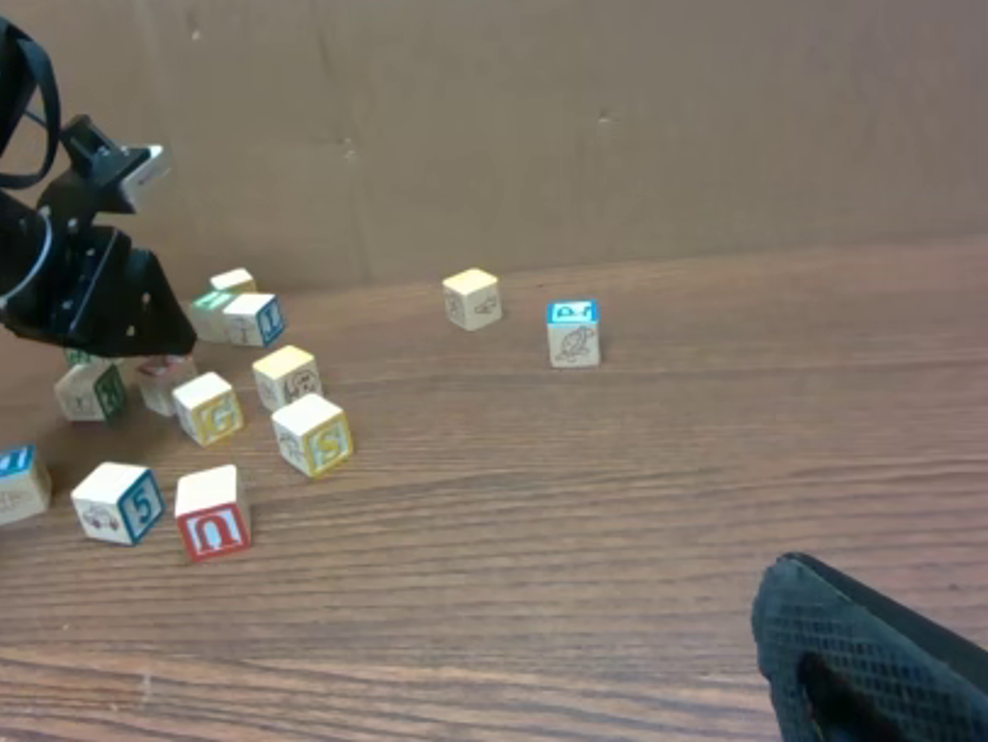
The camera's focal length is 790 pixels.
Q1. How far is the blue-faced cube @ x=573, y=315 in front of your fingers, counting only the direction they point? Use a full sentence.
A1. To be level with the blue-faced cube @ x=573, y=315, the gripper must still advance 14.3 in.

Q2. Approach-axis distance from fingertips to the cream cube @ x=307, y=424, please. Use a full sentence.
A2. The remaining forward travel before the fingers are even with the cream cube @ x=307, y=424 is 11.3 in.

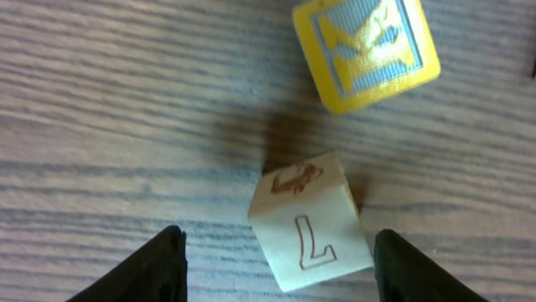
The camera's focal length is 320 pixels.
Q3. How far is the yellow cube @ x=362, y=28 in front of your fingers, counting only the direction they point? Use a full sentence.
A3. To be level with the yellow cube @ x=362, y=28, the gripper must still advance 0.4 in.

